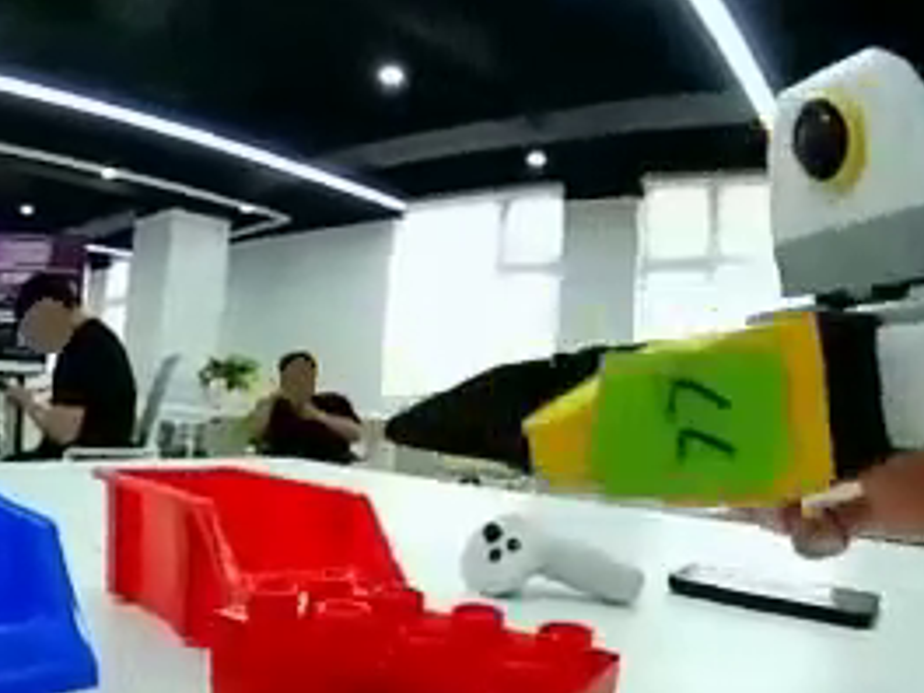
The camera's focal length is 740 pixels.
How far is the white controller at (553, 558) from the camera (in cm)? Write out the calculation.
Actual span ≈ 11.1 cm
Edges: (463, 554), (621, 562)
Span in pixels = √((621 - 463)² + (562 - 554)²) = 158 px
Distance = focal length · actual span / span in pixels = 740 · 11.1 / 158 = 52.0 cm
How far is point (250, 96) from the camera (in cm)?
410.0
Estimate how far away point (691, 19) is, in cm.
289.4
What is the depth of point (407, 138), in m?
4.76
